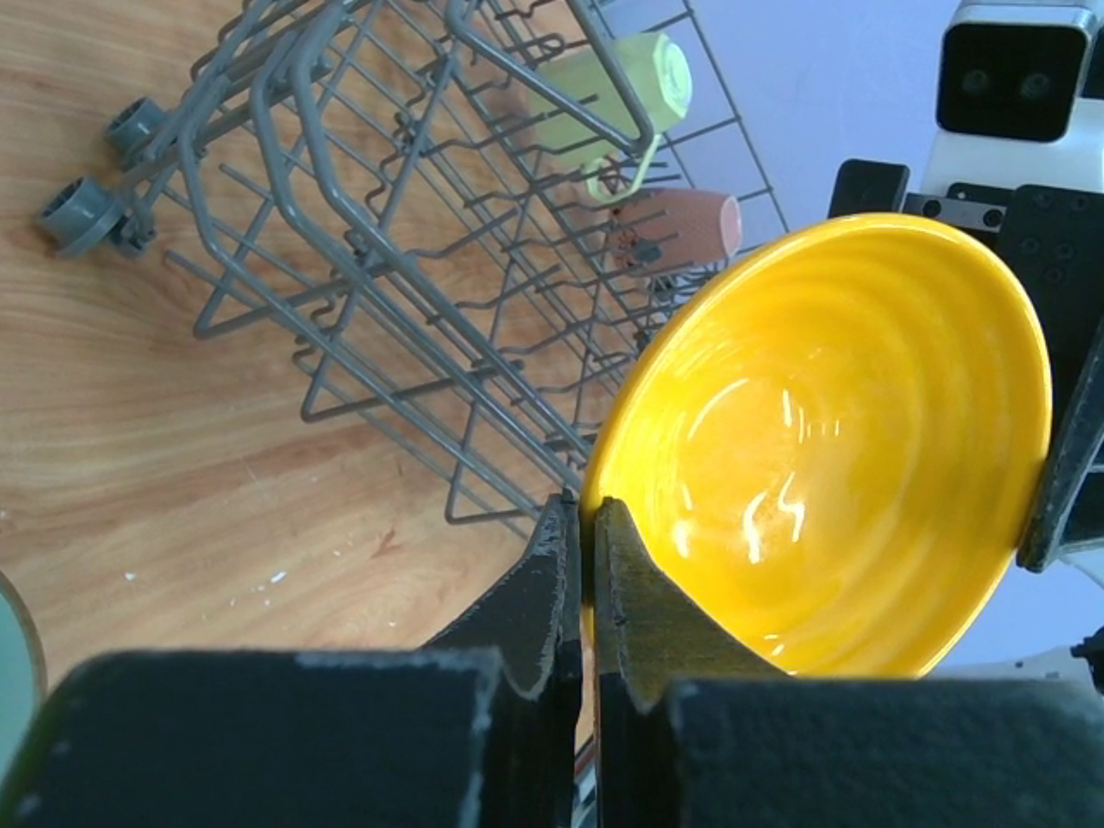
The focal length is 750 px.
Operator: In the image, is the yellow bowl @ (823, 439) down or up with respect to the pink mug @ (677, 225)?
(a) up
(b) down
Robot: (b)
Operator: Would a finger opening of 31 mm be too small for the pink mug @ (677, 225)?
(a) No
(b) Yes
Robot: (b)
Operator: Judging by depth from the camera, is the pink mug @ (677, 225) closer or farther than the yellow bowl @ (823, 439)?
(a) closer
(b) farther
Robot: (b)
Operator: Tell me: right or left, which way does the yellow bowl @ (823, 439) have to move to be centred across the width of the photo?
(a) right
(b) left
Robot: (b)
